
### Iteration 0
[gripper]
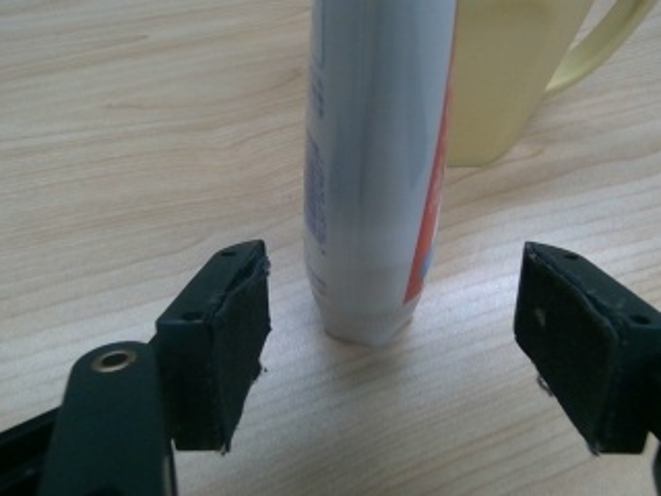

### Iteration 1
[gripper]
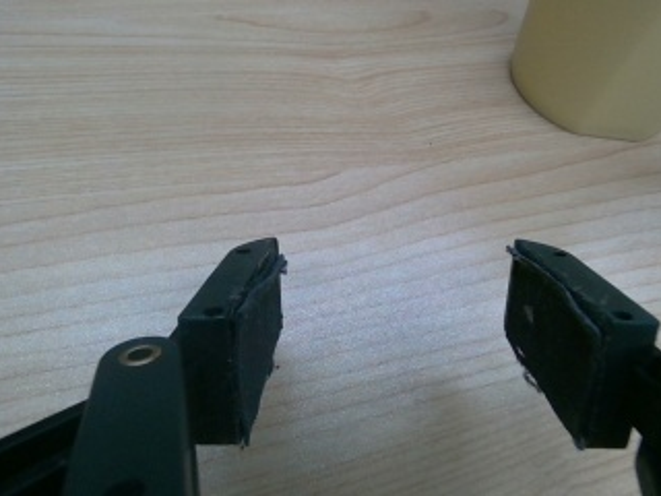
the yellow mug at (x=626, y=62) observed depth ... 6 inches
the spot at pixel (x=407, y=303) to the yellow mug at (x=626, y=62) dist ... 4 inches
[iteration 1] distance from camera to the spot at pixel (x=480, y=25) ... 8 inches
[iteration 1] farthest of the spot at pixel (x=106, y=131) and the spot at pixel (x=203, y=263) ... the spot at pixel (x=106, y=131)
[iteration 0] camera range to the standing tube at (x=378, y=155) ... 4 inches
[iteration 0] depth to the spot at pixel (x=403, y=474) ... 5 inches
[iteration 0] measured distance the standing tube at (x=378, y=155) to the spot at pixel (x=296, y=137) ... 5 inches
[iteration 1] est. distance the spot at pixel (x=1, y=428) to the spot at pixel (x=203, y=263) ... 2 inches
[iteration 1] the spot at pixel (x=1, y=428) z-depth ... 4 inches
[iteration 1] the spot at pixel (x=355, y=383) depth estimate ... 5 inches
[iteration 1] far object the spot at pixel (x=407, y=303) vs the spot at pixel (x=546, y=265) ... the spot at pixel (x=407, y=303)
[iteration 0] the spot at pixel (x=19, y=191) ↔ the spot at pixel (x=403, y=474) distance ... 7 inches
